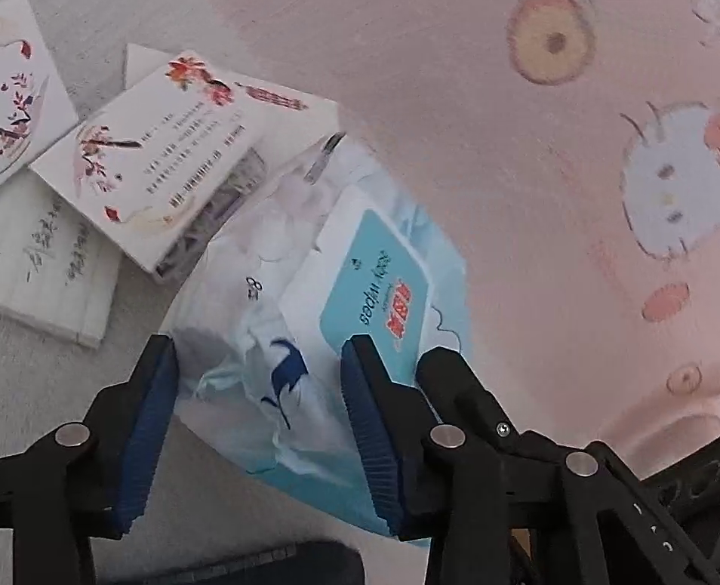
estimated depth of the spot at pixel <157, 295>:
17.0 centimeters
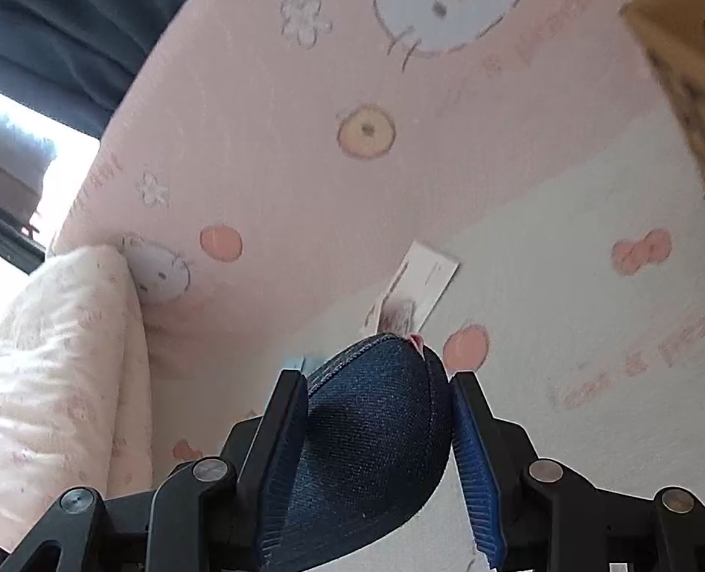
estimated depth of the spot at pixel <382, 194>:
54.9 centimeters
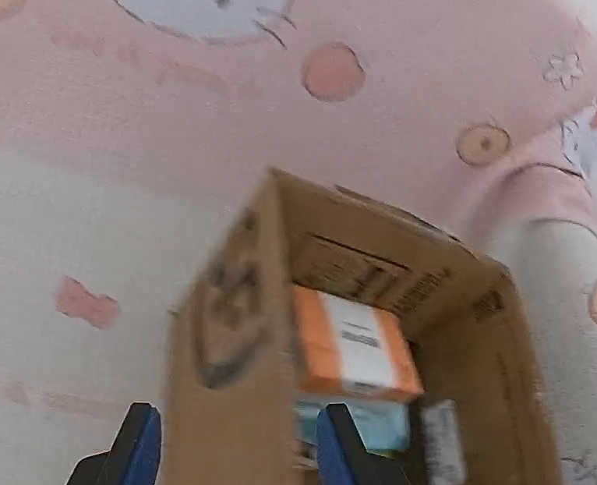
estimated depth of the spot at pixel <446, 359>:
42.8 centimeters
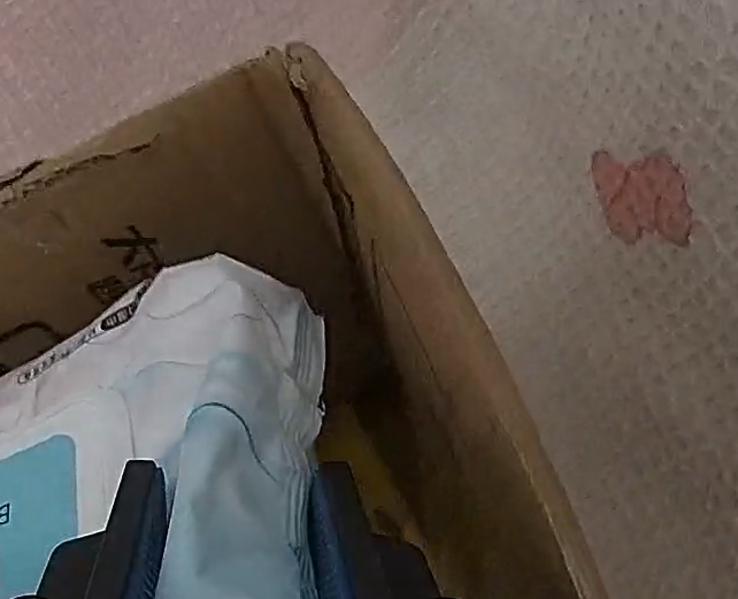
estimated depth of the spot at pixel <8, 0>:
29.6 centimeters
